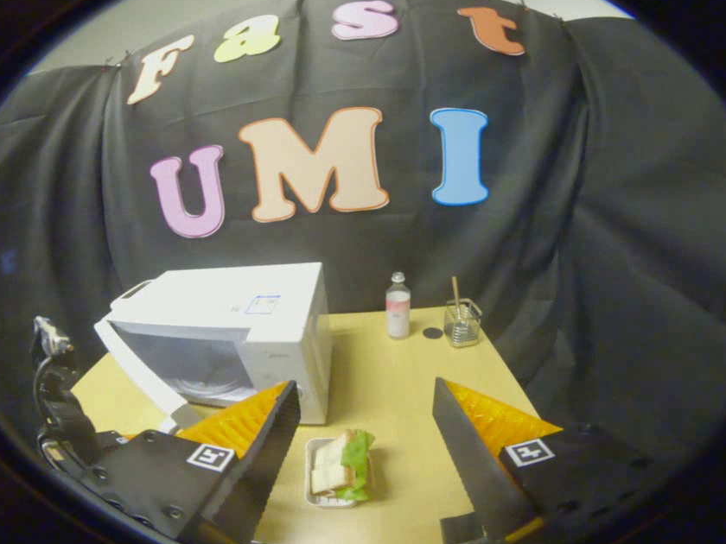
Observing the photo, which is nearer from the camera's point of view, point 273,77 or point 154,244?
point 273,77

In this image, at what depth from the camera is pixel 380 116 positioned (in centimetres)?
60.1

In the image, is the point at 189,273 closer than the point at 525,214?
Yes

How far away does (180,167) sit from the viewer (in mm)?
651

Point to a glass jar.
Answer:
(461, 323)

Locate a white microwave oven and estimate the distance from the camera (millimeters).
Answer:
(244, 325), 374 millimeters

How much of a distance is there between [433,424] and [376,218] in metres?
0.57

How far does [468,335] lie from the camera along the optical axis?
614mm

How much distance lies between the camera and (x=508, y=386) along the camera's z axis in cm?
46.6

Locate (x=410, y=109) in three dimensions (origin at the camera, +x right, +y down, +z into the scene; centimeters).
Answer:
(12.1, -47.7, 59.1)

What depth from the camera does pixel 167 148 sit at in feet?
2.03

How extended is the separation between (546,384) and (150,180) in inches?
63.91

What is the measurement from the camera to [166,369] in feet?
1.62

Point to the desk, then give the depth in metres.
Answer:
(407, 384), 0.526 metres

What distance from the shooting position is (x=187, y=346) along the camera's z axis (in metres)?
0.59

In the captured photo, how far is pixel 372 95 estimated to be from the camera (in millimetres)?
577

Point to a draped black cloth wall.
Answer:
(632,254)

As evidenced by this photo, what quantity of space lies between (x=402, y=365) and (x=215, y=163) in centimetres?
78.5

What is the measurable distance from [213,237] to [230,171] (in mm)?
234

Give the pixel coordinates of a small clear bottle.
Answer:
(398, 305)

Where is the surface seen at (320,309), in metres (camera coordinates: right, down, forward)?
(-0.083, 0.083, 0.530)
